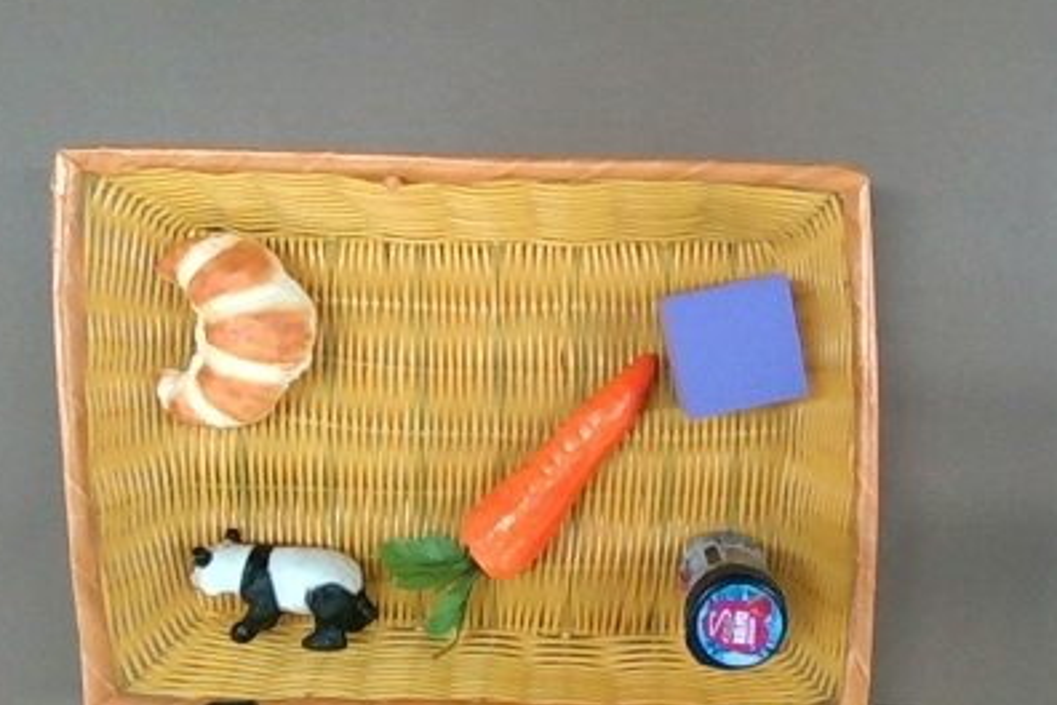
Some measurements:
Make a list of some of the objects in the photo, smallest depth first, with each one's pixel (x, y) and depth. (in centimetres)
blue square block: [732, 348], 49.9 cm
croissant: [257, 329], 50.7 cm
orange carrot: [521, 516], 53.0 cm
panda figurine: [273, 580], 53.6 cm

